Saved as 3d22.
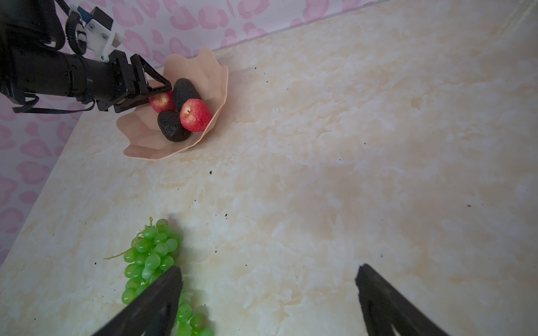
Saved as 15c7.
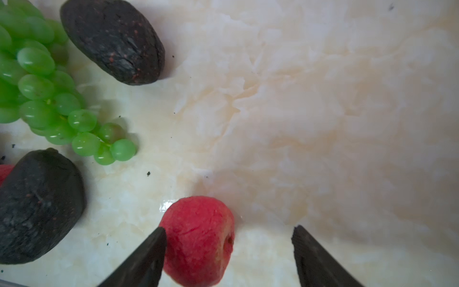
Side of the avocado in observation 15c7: left.
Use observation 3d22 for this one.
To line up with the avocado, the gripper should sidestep left.
